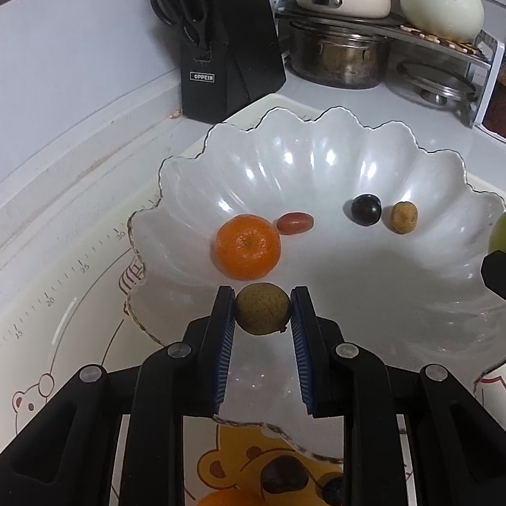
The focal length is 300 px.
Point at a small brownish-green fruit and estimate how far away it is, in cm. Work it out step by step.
Pixel: (262, 308)
Endpoints: (262, 282), (262, 335)
Size in pixels = 335 - 282 = 53 px
Actual size ≈ 2.1 cm
Depth = focal length · actual size / size in pixels = 300 · 2.1 / 53 = 11.9 cm
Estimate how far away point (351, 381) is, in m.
0.065
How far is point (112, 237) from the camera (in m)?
0.266
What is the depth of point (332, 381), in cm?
6.8
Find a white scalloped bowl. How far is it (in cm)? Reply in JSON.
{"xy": [362, 143], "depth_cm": 27.5}
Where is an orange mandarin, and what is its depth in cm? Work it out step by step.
Pixel: (248, 247)
Endpoints: (211, 247), (280, 247)
Size in pixels = 280 - 211 = 69 px
Actual size ≈ 5.1 cm
Depth = focal length · actual size / size in pixels = 300 · 5.1 / 69 = 22.2 cm
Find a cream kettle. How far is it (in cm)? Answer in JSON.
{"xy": [442, 6], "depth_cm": 31.6}
